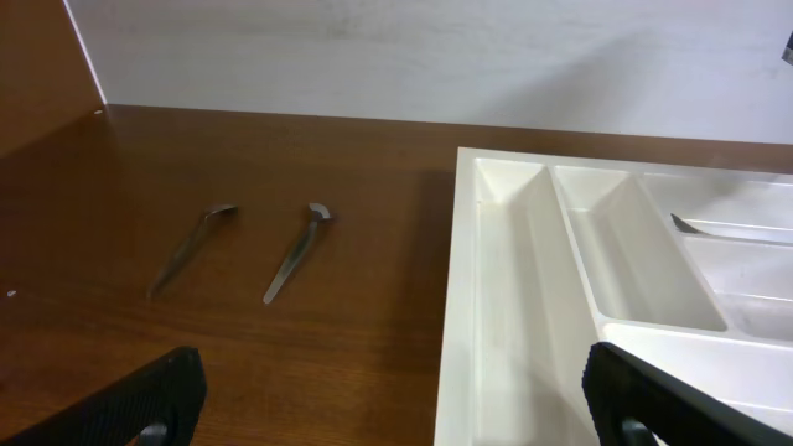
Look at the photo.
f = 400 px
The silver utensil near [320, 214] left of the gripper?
Yes
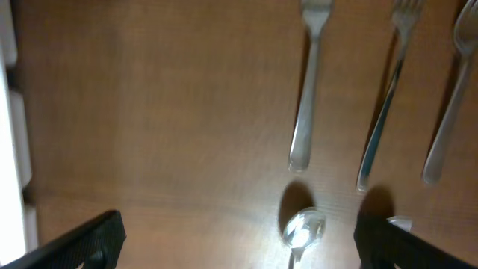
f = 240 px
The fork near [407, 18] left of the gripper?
No
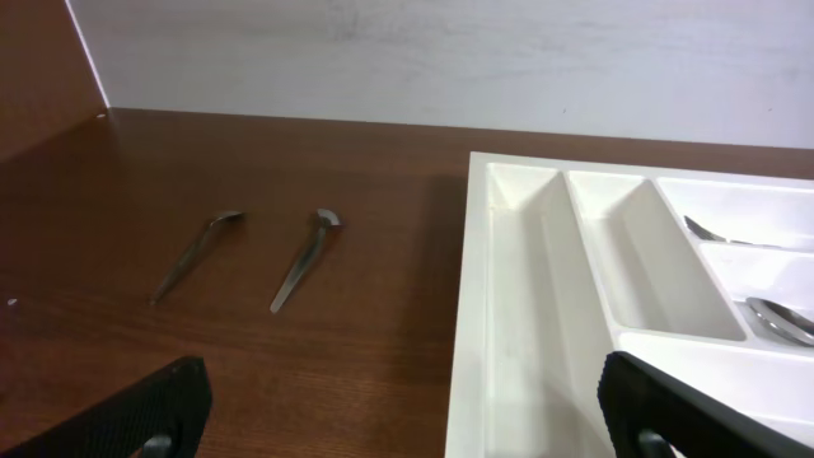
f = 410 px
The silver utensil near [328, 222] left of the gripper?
Yes
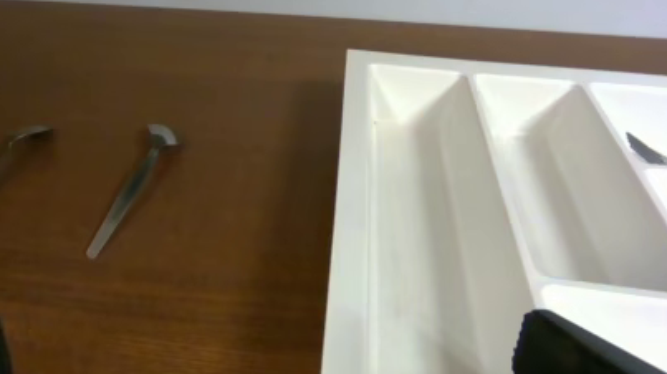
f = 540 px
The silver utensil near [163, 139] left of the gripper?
Yes
